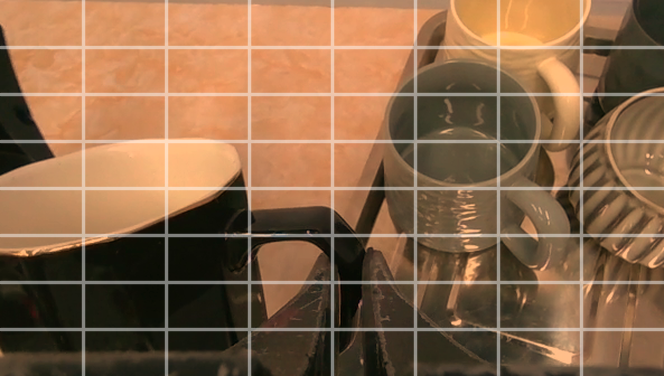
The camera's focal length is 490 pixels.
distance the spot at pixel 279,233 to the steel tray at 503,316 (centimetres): 21.8
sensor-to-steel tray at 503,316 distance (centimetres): 30.0
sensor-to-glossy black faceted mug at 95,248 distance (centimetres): 11.6
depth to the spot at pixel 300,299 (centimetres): 10.4
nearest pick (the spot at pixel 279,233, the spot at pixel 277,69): spot at pixel 279,233
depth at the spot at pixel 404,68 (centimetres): 40.5
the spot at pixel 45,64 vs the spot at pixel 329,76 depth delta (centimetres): 7.6
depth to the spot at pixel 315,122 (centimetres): 40.1
